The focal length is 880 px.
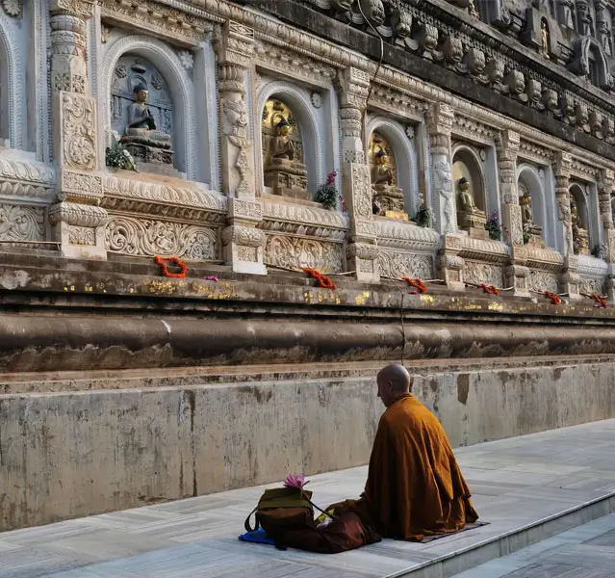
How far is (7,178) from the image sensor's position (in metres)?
7.62

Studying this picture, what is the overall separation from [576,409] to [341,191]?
526 cm

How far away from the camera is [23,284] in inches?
264

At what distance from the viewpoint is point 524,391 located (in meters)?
12.1

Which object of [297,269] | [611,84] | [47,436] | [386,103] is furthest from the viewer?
[611,84]

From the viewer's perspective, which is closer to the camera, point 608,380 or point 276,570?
point 276,570

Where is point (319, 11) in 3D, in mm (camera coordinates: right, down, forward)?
(149, -3594, 11344)

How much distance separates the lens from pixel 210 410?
772cm

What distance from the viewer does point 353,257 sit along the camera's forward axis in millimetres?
11117

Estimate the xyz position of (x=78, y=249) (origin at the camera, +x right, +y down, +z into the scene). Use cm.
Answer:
(-207, -36, 791)

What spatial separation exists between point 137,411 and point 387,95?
7023mm

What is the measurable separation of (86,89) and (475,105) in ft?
25.5

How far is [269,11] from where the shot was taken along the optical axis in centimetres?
1032

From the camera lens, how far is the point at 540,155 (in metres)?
16.5

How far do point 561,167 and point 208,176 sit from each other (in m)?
9.43

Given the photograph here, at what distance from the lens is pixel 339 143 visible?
11.5 meters

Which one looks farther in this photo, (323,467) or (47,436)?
(323,467)

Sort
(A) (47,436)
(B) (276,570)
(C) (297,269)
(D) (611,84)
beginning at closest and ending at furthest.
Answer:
(B) (276,570) → (A) (47,436) → (C) (297,269) → (D) (611,84)

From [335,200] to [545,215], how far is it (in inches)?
273

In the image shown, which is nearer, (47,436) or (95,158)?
(47,436)

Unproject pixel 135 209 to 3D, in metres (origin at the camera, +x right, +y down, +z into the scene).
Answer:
(-1.70, -0.79, 8.67)

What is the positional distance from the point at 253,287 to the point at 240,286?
0.20 m

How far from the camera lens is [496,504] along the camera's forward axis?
6727mm
